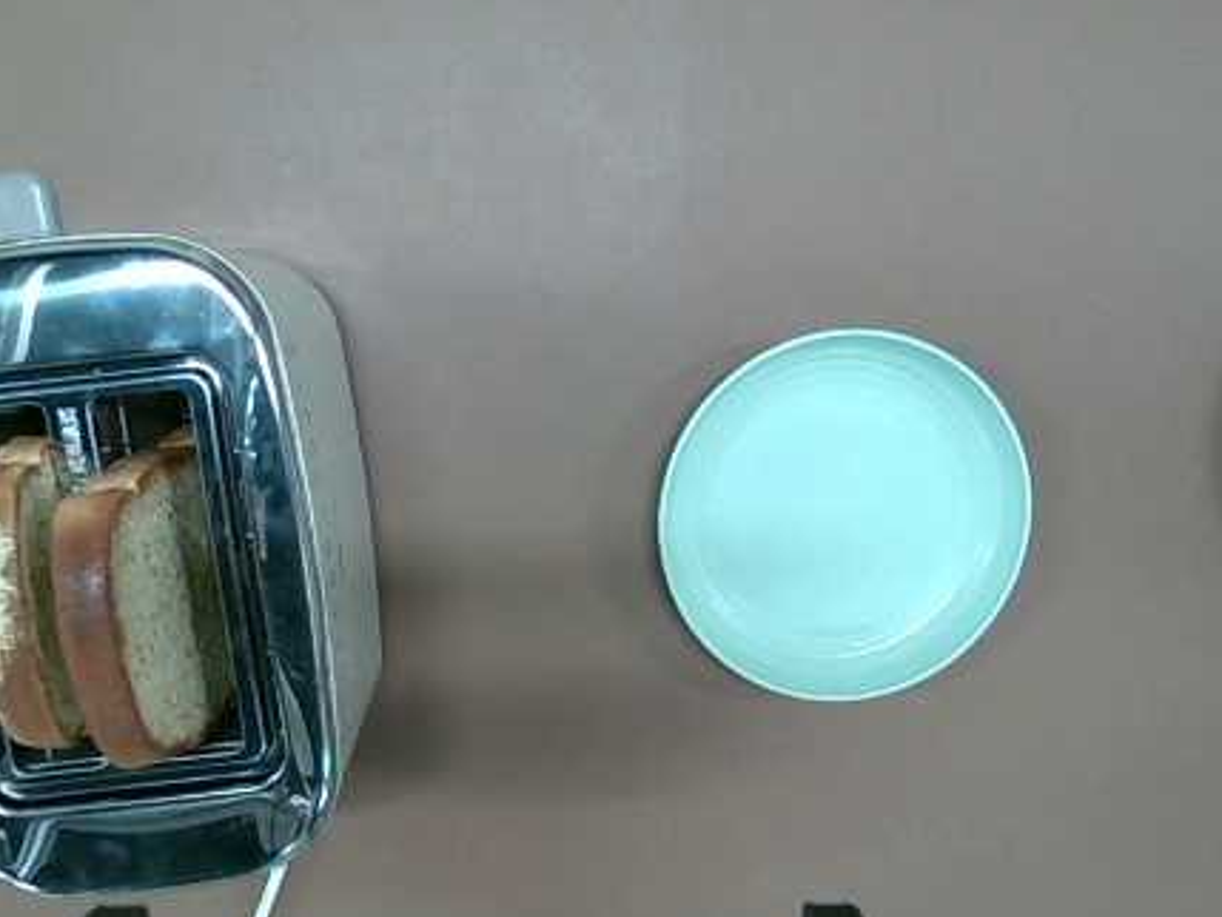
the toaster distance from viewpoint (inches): 15.2
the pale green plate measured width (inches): 7.8
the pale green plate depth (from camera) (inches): 23.4
